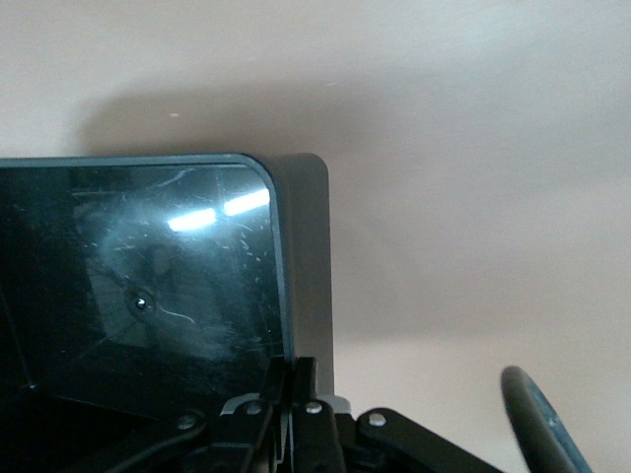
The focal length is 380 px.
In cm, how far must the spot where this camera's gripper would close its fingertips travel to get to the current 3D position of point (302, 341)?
1.7

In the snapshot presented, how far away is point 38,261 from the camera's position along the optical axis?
319 mm

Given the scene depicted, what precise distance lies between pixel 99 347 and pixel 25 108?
232mm

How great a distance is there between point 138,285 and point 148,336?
4.7 cm

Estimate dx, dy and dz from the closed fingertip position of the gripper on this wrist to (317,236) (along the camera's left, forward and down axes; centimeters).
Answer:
(-1.1, 3.8, -6.0)

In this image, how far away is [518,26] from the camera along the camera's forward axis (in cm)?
28.0

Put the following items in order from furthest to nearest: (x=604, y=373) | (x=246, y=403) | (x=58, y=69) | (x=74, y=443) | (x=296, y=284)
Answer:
1. (x=604, y=373)
2. (x=58, y=69)
3. (x=74, y=443)
4. (x=296, y=284)
5. (x=246, y=403)

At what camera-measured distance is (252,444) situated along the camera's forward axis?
0.310ft

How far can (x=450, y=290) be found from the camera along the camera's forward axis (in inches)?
14.66

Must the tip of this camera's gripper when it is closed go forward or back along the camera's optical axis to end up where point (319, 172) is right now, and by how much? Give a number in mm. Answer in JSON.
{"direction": "forward", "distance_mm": 60}

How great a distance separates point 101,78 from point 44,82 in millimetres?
55

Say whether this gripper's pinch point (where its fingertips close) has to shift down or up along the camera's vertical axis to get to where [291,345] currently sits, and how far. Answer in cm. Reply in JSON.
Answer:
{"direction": "up", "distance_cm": 1.8}

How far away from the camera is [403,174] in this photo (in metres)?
0.334

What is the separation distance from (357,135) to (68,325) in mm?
306

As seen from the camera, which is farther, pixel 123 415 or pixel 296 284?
pixel 123 415

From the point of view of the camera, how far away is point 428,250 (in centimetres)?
35.9

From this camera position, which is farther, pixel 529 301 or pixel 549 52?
pixel 529 301

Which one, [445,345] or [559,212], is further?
[445,345]

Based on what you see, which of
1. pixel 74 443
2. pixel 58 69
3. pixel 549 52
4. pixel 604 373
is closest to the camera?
pixel 549 52

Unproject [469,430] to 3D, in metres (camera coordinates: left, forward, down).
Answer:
(-0.176, 0.439, 0.223)

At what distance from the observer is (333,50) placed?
11.88 inches

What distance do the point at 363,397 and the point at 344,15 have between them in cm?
38.7

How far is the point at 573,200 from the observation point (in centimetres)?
32.3

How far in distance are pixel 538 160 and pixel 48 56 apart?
43.0 centimetres

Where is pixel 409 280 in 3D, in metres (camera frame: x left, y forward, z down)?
(-0.090, 0.374, 0.041)

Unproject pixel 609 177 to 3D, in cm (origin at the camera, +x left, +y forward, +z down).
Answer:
(-24.1, 31.2, -5.0)

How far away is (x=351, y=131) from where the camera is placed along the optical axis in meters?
0.325
